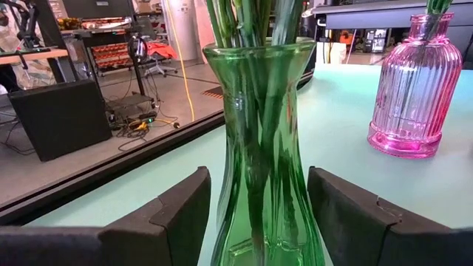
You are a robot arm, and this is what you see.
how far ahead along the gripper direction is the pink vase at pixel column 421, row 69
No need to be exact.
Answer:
12 centimeters
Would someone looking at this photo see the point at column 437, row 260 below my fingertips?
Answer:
yes
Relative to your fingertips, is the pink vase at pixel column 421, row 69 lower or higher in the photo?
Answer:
higher
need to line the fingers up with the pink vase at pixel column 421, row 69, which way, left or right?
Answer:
right
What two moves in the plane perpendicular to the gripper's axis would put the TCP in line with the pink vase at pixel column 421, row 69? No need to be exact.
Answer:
right: 15 centimeters, up: 4 centimeters
